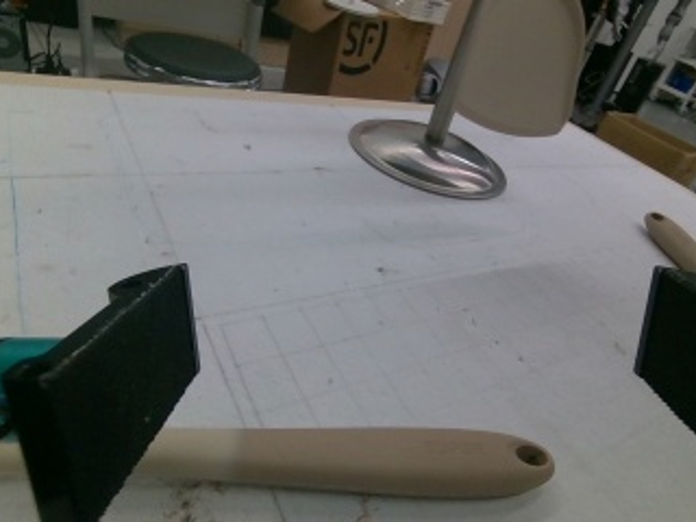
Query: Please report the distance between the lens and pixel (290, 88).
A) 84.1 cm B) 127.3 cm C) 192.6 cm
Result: C) 192.6 cm
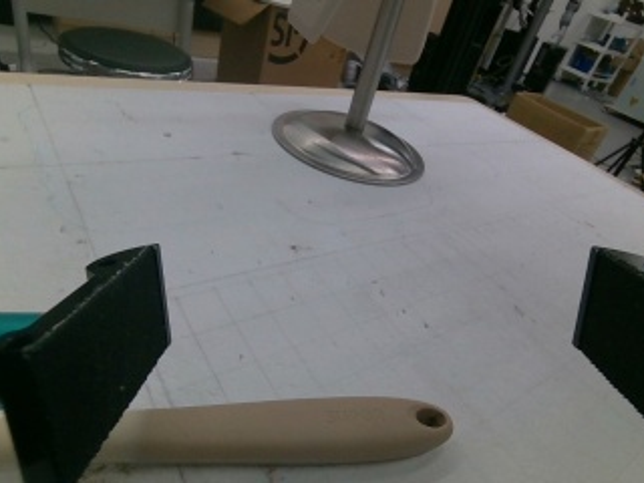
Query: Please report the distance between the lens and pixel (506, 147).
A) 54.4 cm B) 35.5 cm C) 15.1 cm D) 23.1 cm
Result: A) 54.4 cm
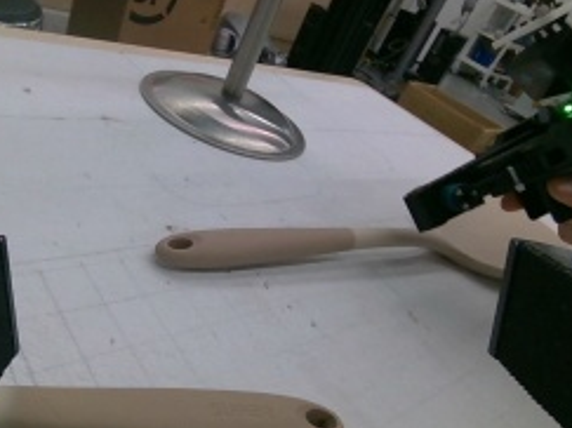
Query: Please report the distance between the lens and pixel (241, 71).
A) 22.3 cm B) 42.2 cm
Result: B) 42.2 cm
